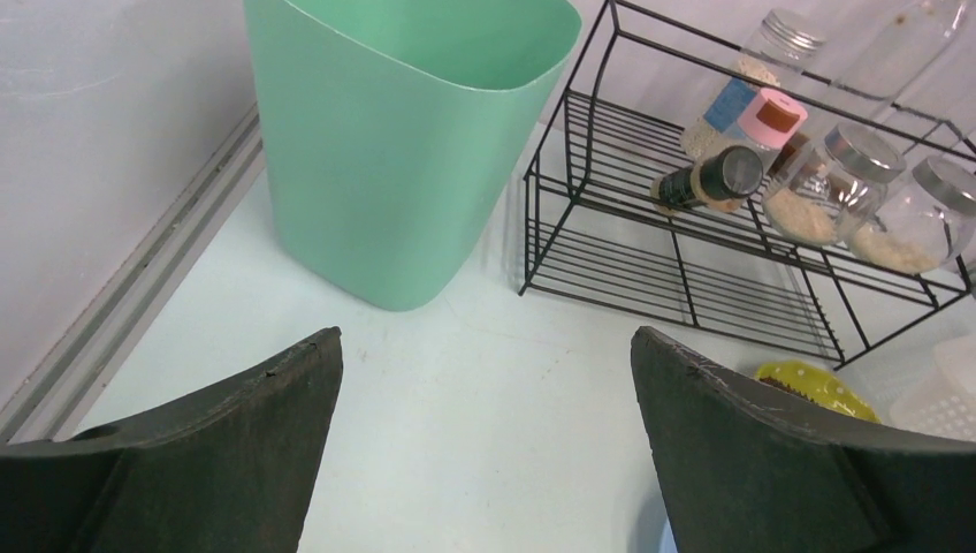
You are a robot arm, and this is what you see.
Which way should the wrist camera pan, left or right, to bring the black cap located at (733, 169) to the middle of the image? right
When the gripper slides sideways to push the pink lid located at (774, 115), which side of the gripper trails, right or left, from the camera's view? left
Relative to the gripper in the camera image, which side does the shiny round lid located at (859, 149) occupy, left or right? right
Which side of centre would the black cap located at (733, 169) appear on in a copy of this photo wrongly mirrored left-to-right once, right or left? left
